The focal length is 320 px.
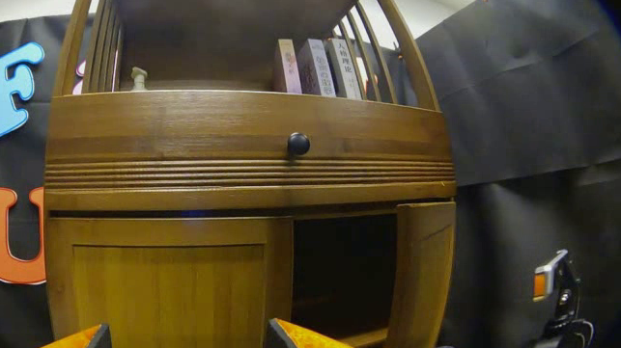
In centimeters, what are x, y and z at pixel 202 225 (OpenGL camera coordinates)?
(-9.3, -5.1, -25.4)

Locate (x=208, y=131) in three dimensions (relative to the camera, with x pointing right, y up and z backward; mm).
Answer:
(-90, 45, -265)

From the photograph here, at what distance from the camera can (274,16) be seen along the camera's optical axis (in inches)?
23.70

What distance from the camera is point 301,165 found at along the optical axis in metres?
0.299

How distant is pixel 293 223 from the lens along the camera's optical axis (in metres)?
0.292

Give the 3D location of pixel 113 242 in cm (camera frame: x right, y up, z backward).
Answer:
(-16.4, -6.7, -21.7)

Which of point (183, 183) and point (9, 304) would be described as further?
point (9, 304)

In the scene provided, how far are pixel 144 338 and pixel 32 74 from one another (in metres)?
0.749

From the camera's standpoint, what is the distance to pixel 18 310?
0.383 m

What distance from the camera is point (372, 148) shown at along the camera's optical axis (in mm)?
338

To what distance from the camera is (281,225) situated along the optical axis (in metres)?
0.286

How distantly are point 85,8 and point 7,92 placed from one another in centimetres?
48.0

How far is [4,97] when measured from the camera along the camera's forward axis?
44.0 centimetres

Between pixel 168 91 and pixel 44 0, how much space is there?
1300 millimetres

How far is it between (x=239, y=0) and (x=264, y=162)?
0.469m

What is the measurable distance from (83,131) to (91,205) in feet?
0.258

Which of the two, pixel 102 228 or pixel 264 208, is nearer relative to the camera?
pixel 102 228

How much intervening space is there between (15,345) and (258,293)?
2.260 ft

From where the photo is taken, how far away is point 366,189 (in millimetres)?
325

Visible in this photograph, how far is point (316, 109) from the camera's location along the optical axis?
1.036ft
